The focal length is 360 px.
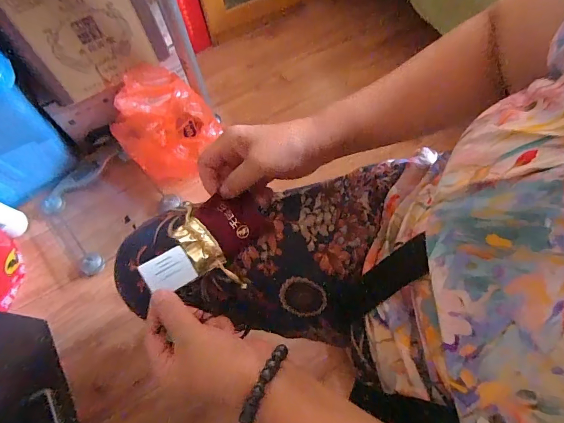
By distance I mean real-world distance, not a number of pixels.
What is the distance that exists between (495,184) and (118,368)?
80.7 cm

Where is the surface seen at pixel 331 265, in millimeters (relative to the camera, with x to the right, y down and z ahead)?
(51, 55, 365)

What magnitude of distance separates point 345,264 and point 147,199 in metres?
0.708

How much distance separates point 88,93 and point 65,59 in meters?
0.085

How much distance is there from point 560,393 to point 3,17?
2.953ft

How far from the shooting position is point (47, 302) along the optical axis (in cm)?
83.5

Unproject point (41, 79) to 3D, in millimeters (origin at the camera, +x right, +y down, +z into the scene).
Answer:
(-502, -277, 742)

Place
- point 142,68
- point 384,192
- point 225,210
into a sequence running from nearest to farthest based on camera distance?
point 225,210
point 384,192
point 142,68

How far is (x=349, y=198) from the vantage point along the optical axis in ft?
1.299

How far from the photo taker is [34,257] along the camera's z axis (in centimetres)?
88.2

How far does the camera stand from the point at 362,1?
110.6cm

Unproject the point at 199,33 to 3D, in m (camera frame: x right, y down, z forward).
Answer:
(-0.253, -0.545, 1.085)

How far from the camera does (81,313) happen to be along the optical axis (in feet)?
2.713

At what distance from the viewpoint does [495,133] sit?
0.242 m

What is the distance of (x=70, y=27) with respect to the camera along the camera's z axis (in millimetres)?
712

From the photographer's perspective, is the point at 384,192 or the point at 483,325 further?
the point at 384,192

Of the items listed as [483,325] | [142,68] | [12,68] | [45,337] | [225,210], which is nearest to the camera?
[483,325]

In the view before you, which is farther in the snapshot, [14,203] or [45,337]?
[14,203]

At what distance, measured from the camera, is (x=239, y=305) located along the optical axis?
0.377 meters

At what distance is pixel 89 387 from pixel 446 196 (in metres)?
0.801

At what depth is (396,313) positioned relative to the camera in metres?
0.313

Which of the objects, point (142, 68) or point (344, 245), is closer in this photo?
point (344, 245)

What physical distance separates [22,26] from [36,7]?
0.045 m
